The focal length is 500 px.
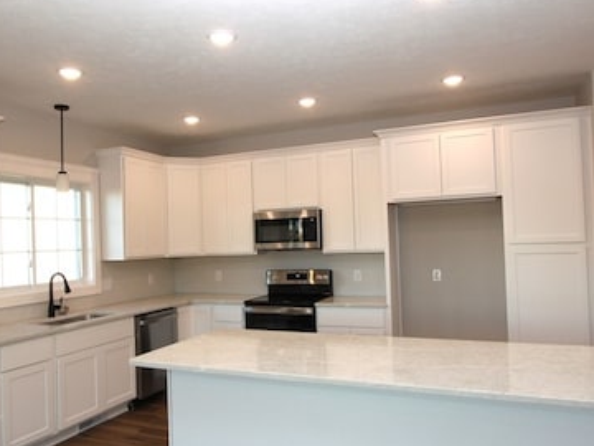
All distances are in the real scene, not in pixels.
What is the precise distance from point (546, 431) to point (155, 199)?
3.93 meters

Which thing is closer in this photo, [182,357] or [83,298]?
[182,357]

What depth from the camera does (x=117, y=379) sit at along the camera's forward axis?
4077mm

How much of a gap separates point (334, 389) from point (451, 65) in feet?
7.54

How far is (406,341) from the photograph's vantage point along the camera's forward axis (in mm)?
2704

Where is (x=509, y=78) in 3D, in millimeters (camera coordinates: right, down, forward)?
(1562, -1067, 3740)

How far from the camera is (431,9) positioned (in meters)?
2.53

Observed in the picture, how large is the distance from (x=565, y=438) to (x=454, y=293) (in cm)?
265

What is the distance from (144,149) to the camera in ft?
17.5

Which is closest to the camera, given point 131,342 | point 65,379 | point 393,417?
point 393,417

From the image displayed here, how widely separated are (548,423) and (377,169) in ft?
9.28

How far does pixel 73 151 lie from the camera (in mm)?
4430

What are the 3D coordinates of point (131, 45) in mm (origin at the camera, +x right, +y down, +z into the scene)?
(-952, -1014, 2816)

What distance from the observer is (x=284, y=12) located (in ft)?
8.21

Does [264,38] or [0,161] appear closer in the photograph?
[264,38]

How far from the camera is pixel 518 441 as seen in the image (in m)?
2.05

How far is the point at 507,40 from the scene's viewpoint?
118 inches

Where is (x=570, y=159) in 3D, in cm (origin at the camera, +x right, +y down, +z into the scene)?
(199, -46, 372)

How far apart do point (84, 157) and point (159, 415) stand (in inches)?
94.5

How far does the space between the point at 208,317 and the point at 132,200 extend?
1.36 meters

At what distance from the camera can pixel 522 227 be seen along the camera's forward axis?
12.5 feet

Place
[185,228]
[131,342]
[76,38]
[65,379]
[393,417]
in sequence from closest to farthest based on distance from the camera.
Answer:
[393,417]
[76,38]
[65,379]
[131,342]
[185,228]

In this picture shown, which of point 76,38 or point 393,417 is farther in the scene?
point 76,38
